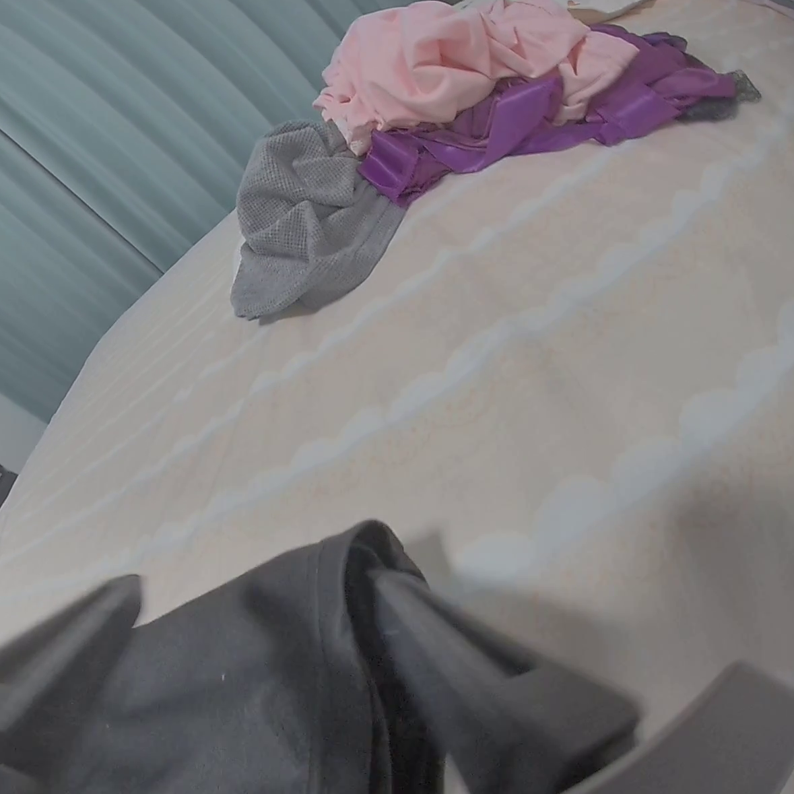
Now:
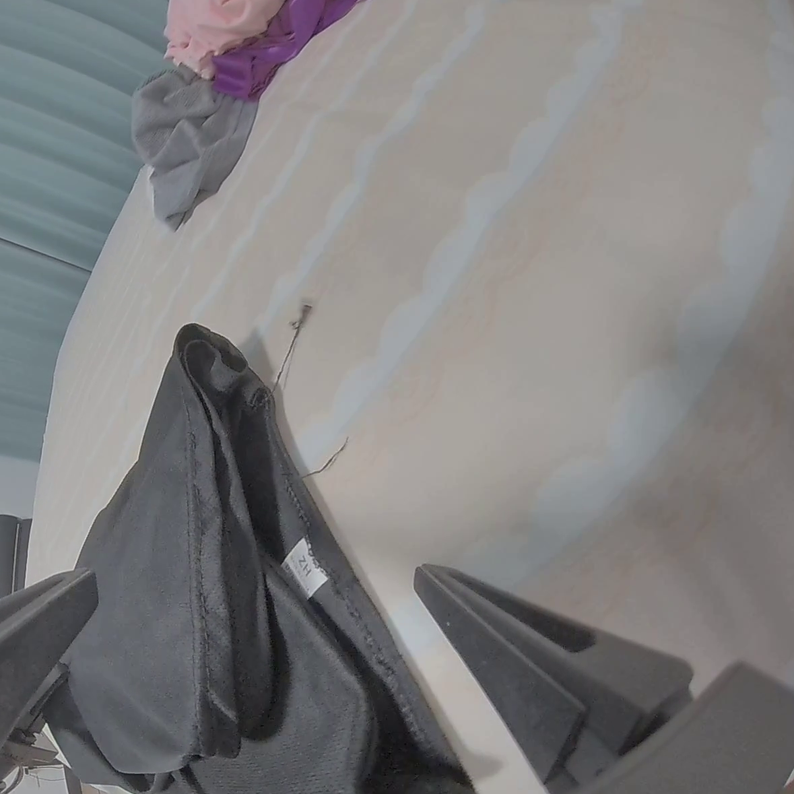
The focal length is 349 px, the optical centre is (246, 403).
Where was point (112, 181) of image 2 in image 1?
[218, 198]
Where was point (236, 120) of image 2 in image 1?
[371, 227]
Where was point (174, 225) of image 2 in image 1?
[251, 323]
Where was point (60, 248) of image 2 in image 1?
[144, 241]
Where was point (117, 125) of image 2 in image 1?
[242, 143]
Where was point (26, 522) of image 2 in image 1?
[10, 476]
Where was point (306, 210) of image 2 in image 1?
[428, 510]
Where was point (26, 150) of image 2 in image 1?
[146, 134]
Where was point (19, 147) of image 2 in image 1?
[140, 129]
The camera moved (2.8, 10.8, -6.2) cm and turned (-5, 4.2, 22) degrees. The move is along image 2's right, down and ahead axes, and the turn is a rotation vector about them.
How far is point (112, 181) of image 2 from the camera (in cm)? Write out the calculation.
In image 1: (218, 198)
Lens distortion: too large to triangulate
Estimated depth: about 126.0 cm
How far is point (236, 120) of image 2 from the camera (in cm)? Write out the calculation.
In image 1: (371, 227)
Lens distortion: too large to triangulate
Estimated depth: about 29.0 cm
